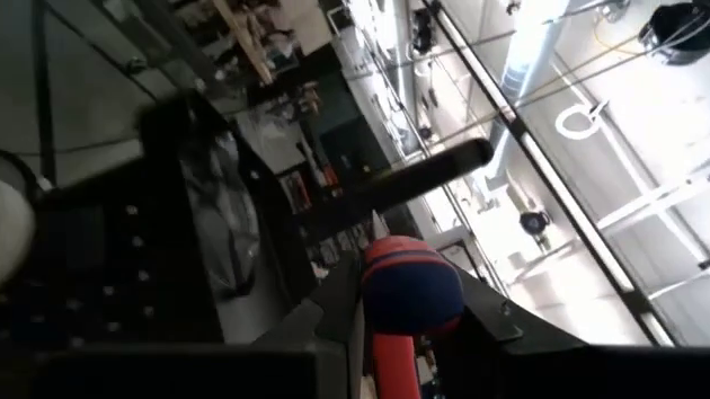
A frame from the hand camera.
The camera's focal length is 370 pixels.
lens-to-surface at (21,124) distance: 5.2 feet
sensor-to-surface at (347,28) distance: 16.8 feet
which farther the surface at (355,333) or the surface at (321,148): the surface at (321,148)
camera depth of the surface at (42,74): 6.1 feet
the surface at (20,26) depth (from camera): 6.2 feet
the surface at (42,74) ↔ the surface at (20,26) distance: 0.9 feet
